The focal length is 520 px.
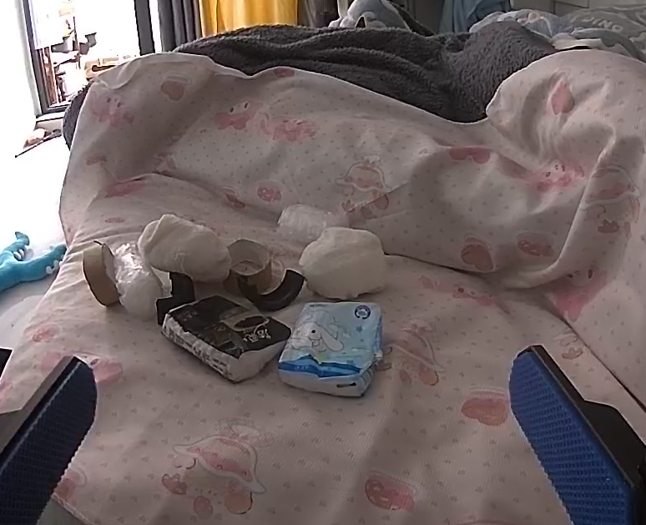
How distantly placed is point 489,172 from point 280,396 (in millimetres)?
251

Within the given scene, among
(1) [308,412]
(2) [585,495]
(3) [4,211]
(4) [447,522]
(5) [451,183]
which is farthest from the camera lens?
(3) [4,211]

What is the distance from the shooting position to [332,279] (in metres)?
0.39

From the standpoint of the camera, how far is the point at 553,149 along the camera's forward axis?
37.5cm

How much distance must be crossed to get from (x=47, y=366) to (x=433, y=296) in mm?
295

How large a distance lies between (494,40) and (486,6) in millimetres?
1835

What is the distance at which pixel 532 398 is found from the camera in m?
0.10

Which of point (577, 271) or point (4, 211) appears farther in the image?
point (4, 211)

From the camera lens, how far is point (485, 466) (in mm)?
264

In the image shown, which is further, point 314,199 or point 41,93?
point 41,93

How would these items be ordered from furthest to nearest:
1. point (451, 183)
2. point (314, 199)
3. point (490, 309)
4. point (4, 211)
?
point (4, 211)
point (314, 199)
point (451, 183)
point (490, 309)

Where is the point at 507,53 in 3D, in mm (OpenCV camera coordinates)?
(172, -188, 423)

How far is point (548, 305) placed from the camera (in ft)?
1.24

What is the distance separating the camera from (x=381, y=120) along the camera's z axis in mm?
512

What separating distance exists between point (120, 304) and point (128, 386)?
0.09 meters

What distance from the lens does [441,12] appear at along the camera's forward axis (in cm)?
208.1

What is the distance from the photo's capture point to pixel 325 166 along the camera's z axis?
485mm

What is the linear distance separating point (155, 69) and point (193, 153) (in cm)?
11.6

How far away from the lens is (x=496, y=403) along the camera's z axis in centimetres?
30.2

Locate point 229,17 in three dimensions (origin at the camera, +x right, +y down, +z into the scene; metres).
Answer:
(-0.391, -1.028, 1.970)

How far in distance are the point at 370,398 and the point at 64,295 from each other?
273mm

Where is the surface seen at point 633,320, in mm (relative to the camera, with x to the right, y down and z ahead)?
(186, 39, 266)
